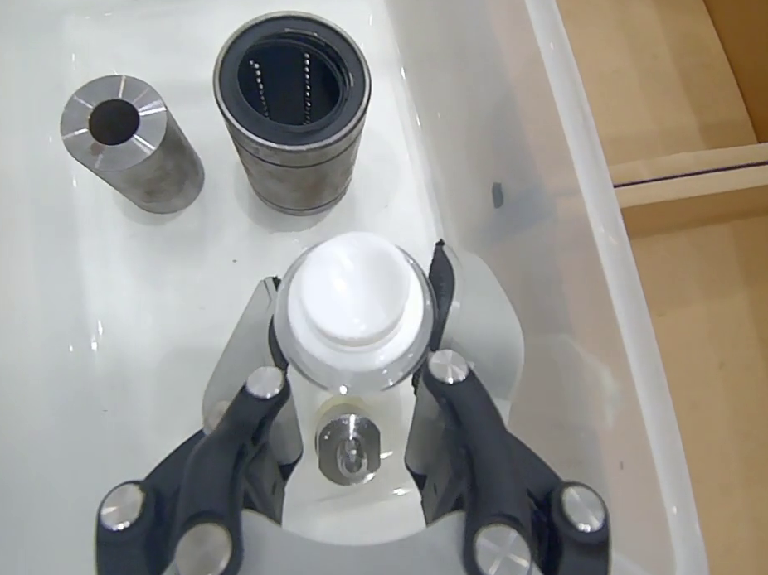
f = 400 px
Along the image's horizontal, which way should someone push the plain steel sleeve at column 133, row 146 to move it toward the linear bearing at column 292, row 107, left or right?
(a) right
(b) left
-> (a) right
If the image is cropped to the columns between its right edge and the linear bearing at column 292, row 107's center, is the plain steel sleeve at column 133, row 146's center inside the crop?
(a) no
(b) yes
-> (a) no
